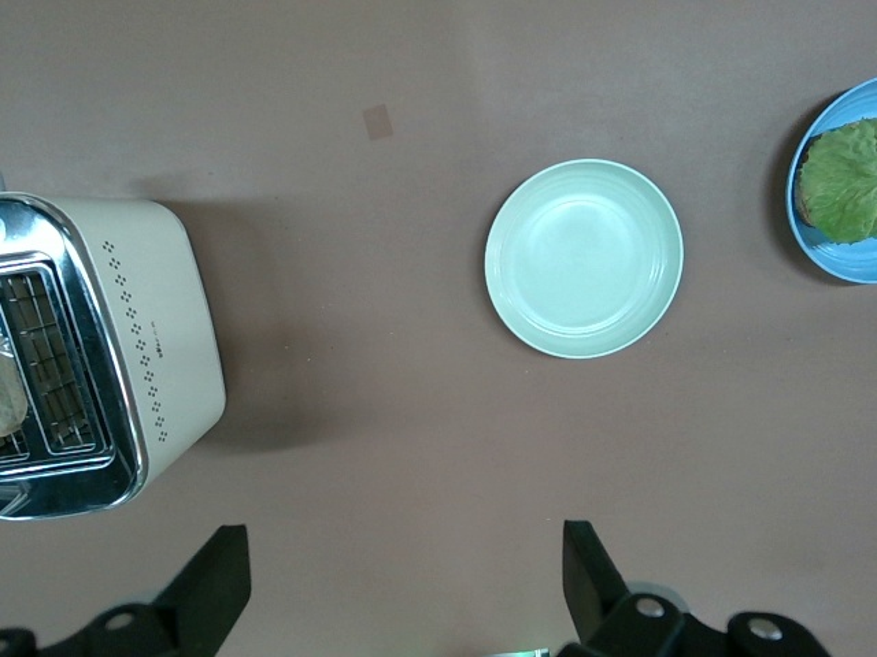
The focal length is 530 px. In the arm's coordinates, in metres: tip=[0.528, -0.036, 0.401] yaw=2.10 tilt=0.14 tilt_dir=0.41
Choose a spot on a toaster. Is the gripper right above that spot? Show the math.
Toaster: pixel (151, 370)
Spot straight below the gripper: (438, 304)
Offset right in the picture ≈ -0.231 m
Offset up in the picture ≈ -0.023 m
Picture right, in the arm's axes = (cos(yaw), sin(yaw)) = (cos(2.10), sin(2.10)) = (-0.505, 0.863)
Picture up, in the arm's axes = (-sin(yaw), cos(yaw)) = (-0.863, -0.505)
Move = offset right × picture right + offset up × picture up = -0.231 × (-0.505, 0.863) + (-0.023) × (-0.863, -0.505) = (0.137, -0.188) m
Target = tip + move = (0.528, -0.036) + (0.137, -0.188) = (0.665, -0.224) m
Length of the move = √(0.137² + (-0.188)²) = 0.233 m
Lined up (within 0.02 m)? 0.233 ≥ 0.02, so no
